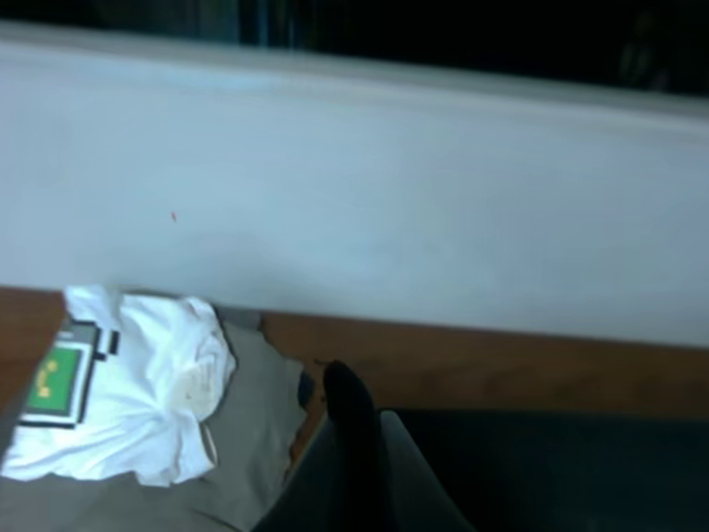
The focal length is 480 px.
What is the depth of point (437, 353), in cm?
72.6
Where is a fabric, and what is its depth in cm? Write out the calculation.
Pixel: (136, 367)
Opposite edges: (34, 380), (219, 401)
Apparent span = sqrt((219 - 34)^2 + (401 - 380)^2) = 186 px
Physical span: about 18.0 cm
Distance from the camera = focal length * physical span / apparent span = 480 * 18.0 / 186 = 46.5 cm
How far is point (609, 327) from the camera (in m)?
0.761
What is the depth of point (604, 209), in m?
0.607
